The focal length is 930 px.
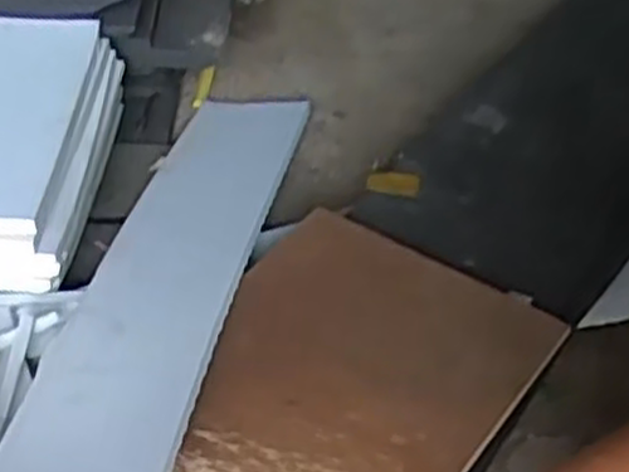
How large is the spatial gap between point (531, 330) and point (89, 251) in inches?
15.30

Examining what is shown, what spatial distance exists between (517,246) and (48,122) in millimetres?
417

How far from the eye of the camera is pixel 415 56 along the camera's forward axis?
3.753 feet

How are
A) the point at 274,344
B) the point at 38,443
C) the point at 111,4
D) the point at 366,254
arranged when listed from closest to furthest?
1. the point at 38,443
2. the point at 274,344
3. the point at 366,254
4. the point at 111,4

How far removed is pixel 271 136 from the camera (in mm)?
979

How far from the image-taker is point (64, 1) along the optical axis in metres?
0.866

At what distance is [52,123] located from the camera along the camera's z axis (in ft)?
2.549

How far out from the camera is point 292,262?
76.1cm

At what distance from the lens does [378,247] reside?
791 mm

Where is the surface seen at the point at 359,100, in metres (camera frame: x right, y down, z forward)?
(0.045, -0.147, 1.061)

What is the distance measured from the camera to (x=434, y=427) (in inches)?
26.20

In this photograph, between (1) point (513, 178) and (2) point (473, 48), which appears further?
(2) point (473, 48)

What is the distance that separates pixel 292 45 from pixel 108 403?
2.002ft

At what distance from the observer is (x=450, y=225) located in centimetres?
82.6

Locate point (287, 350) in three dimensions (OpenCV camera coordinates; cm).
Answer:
(-2.1, 8.6, 70.4)

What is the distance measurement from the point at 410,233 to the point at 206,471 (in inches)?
11.46

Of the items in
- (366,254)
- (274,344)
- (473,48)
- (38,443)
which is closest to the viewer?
(38,443)

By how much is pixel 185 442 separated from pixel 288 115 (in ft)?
1.560

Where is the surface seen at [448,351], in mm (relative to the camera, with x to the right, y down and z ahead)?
(99, 89, 728)

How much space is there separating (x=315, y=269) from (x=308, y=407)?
13.4 centimetres

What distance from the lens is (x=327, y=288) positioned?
752 millimetres

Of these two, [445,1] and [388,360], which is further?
[445,1]

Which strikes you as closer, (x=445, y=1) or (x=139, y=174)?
(x=139, y=174)
